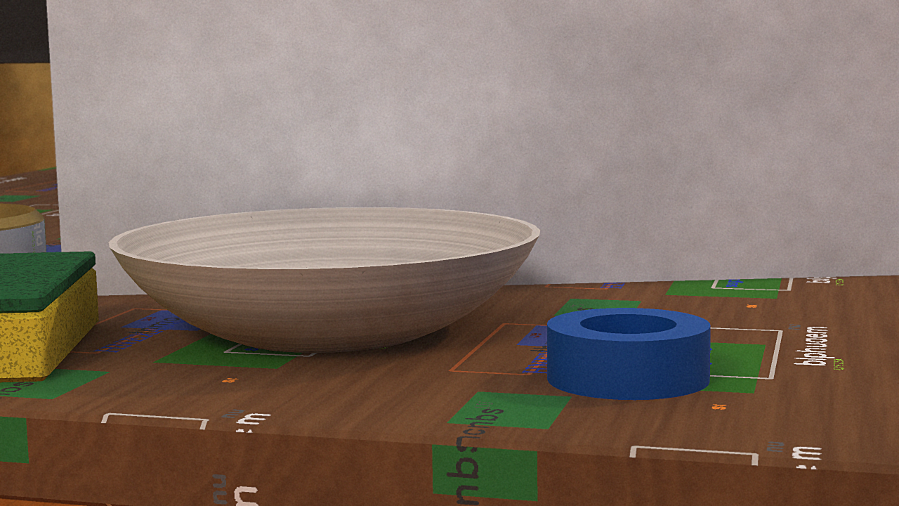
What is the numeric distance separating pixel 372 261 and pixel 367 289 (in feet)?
0.46

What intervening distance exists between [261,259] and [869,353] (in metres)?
0.26

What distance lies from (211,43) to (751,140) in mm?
249

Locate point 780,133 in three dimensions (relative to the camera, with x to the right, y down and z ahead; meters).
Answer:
(0.152, -0.055, 0.646)

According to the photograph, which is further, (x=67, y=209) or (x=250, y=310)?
(x=67, y=209)

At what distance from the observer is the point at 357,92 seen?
2.074ft

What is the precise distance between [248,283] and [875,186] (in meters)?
0.32

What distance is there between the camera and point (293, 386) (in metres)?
0.47

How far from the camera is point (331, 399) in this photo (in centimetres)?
45.2

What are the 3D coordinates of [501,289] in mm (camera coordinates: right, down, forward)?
(24, 17, 638)

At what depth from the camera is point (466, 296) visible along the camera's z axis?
50.4cm

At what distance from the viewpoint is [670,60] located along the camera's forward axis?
0.64 meters

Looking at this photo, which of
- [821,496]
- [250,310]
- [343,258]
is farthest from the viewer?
[343,258]

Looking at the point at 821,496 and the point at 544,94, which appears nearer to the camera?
the point at 821,496

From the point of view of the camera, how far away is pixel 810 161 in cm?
64.9

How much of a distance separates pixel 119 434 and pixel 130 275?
0.319 ft

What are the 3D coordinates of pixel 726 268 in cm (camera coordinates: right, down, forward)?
(12.9, 0.7, 65.4)

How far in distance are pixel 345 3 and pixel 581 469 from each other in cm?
29.8

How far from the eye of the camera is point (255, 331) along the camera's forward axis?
497 mm

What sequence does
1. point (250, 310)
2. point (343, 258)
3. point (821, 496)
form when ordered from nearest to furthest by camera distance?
point (821, 496) → point (250, 310) → point (343, 258)

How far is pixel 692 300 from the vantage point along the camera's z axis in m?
0.61

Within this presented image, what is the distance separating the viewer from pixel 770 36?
0.64 metres

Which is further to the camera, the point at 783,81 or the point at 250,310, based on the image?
the point at 783,81
